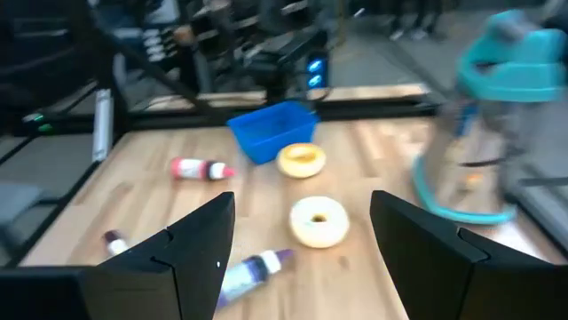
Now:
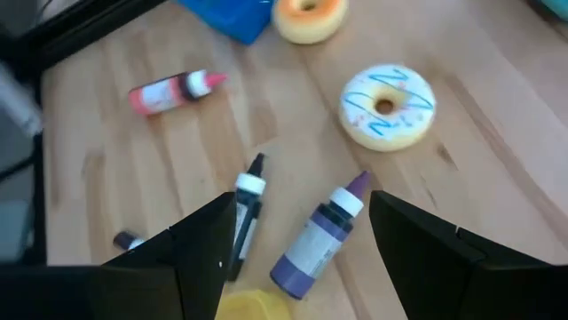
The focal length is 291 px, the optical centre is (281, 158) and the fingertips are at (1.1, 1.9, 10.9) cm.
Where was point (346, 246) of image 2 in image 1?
[256, 294]
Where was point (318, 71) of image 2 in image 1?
[289, 193]
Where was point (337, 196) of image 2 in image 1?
[266, 255]
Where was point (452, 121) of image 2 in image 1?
[356, 246]
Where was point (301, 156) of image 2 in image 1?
[257, 232]
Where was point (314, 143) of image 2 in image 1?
[269, 228]
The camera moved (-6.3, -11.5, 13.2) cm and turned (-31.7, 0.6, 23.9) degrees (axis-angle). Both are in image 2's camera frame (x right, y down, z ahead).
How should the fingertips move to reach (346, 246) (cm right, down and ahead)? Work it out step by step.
Match in image 1: (256, 294)
Lens distortion: small
Without the rotation = (256, 294) rotated by (31.7, -0.6, -23.9) degrees = (275, 128)
Disparity in y = 128 - 246 = -118 px
Pixels from centre = 128 - 158 = -30 px
Depth = (focal length * move down - pixels from centre * move ahead) / disparity = (291 * (-11.5) - (-30) * 13.2) / (-118) = (-3346.5 - (-396)) / (-118) = -2950.5 / (-118) = 25.0 cm
Right of the camera = (x - centre x) * depth / focal length = (346 - 281) * 25.0 / 291 = 5.6 cm
Down from the camera = (y - centre y) * depth / focal length = (246 - 158) * 25.0 / 291 = 7.6 cm
From the fingertips = (right, down, depth) - fingertips = (5.6, 7.6, 25.0) - (1.1, 1.9, 10.9) = (4.5, 5.7, 14.1) cm
Between the fingers? no
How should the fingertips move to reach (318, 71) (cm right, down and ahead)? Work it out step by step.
Match in image 1: (289, 193)
Lens distortion: small
Without the rotation = (289, 193) rotated by (31.7, -0.6, -23.9) degrees = (265, 22)
Disparity in x = 265 - 318 = -53 px
Pixels from centre = 265 - 281 = -16 px
Depth = (focal length * move right - pixels from centre * move ahead) / disparity = (291 * (-6.3) - (-16) * 13.2) / (-53) = (-1833.3 - (-211.2)) / (-53) = -1622.1 / (-53) = 30.6 cm
Right of the camera = (x - centre x) * depth / focal length = (318 - 281) * 30.6 / 291 = 3.9 cm
Down from the camera = (y - centre y) * depth / focal length = (71 - 158) * 30.6 / 291 = -9.1 cm
From the fingertips = (right, down, depth) - fingertips = (3.9, -9.1, 30.6) - (1.1, 1.9, 10.9) = (2.8, -11.0, 19.7) cm
Between the fingers? no
